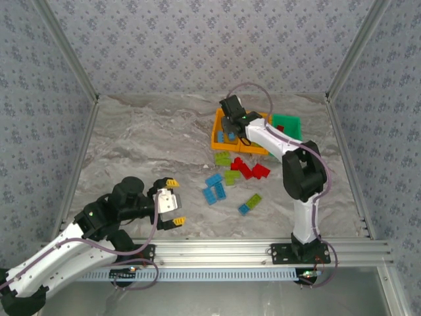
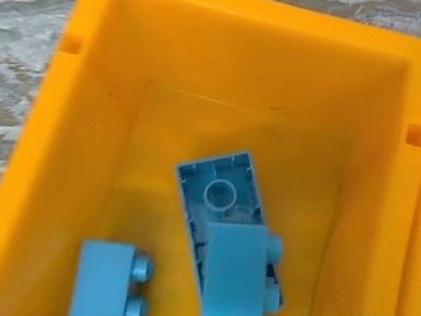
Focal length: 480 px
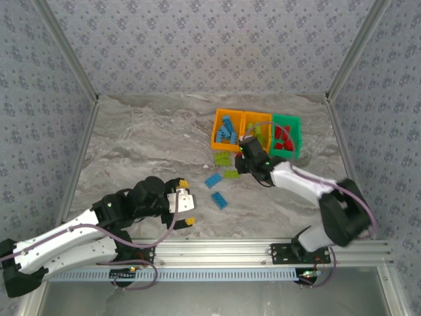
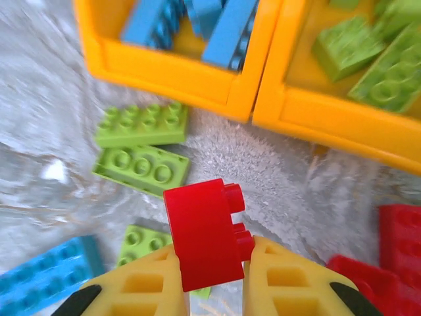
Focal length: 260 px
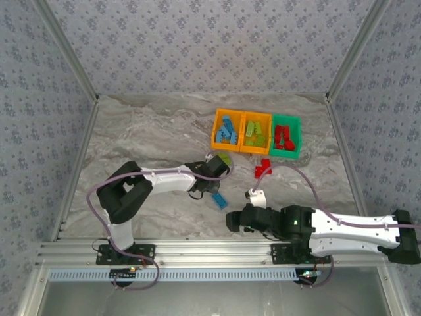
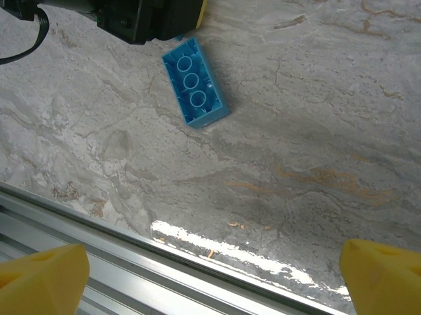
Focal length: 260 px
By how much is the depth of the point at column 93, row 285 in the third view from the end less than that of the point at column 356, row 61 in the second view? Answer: 0.096 meters
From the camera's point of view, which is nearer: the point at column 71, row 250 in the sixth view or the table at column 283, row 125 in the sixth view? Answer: The point at column 71, row 250 in the sixth view
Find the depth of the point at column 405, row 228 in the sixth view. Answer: 0.160 meters
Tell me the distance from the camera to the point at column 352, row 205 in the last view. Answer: 0.171 meters
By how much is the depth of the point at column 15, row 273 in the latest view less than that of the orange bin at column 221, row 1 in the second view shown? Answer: 0.089 meters
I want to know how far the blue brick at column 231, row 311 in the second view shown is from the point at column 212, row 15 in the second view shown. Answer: 0.097 meters
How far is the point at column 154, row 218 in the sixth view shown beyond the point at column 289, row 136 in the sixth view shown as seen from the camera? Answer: 0.032 meters
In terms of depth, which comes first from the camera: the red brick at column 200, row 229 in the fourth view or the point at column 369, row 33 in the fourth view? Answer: The red brick at column 200, row 229 in the fourth view
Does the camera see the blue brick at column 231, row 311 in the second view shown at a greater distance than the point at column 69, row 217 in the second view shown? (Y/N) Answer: N
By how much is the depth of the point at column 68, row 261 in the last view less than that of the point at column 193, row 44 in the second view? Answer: 0.099 meters
